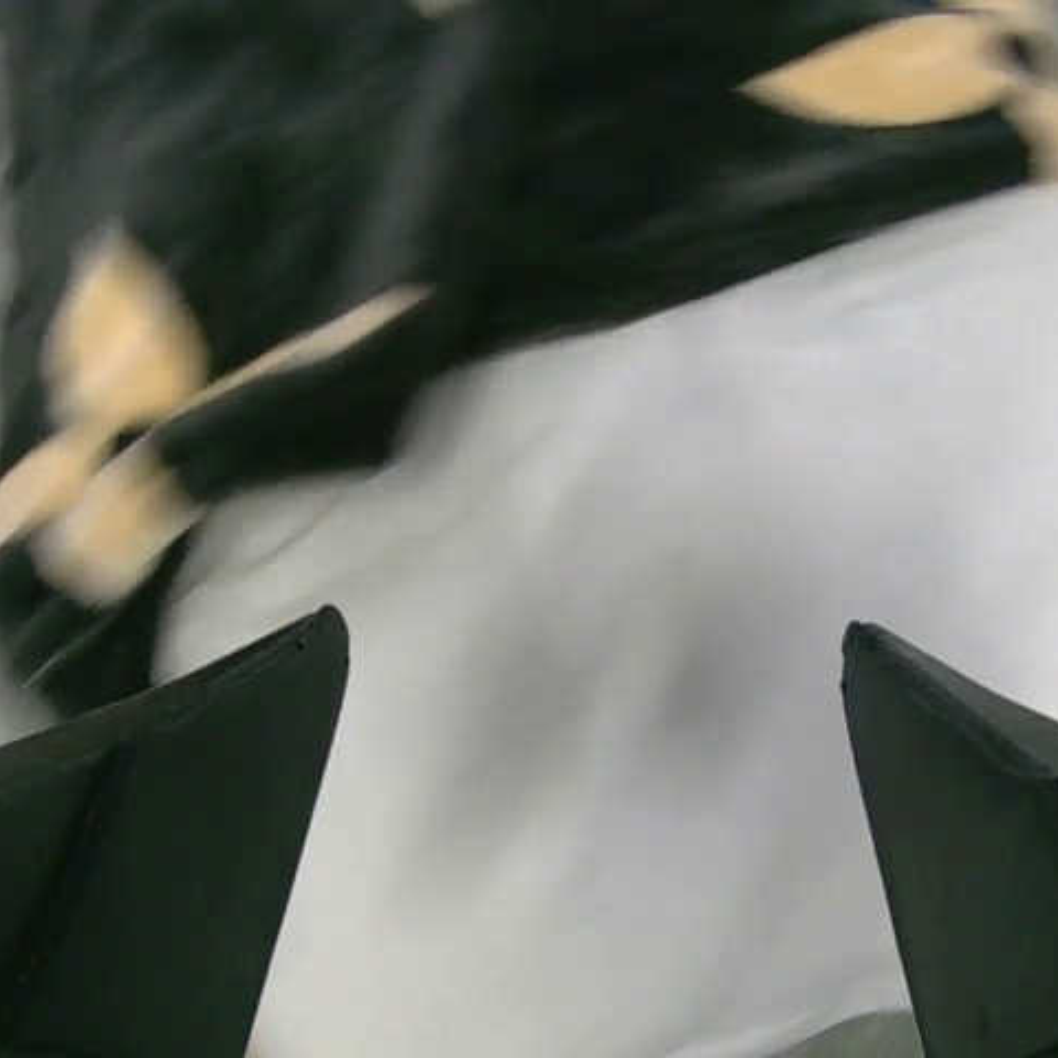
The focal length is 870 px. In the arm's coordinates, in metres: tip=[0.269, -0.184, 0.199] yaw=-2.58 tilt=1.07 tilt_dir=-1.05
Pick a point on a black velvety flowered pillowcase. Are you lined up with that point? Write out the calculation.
Black velvety flowered pillowcase: pixel (294, 208)
Going straight down, the gripper lands at: (583, 662)
Error right in the picture ≈ -0.092 m
Error up in the picture ≈ 0.139 m
Picture right, in the arm's axes = (cos(yaw), sin(yaw)) = (cos(-2.58), sin(-2.58)) = (-0.846, -0.533)
Picture up, in the arm's axes = (-sin(yaw), cos(yaw)) = (0.533, -0.846)
Move = error right · picture right + error up · picture up = -0.092 · (-0.846, -0.533) + 0.139 · (0.533, -0.846) = (0.152, -0.069) m
Goal = tip + move = (0.269, -0.184) + (0.152, -0.069) = (0.421, -0.253) m
Length of the move = √(0.152² + (-0.069)²) = 0.167 m
Lined up (within 0.02 m)? 0.167 ≥ 0.02, so no
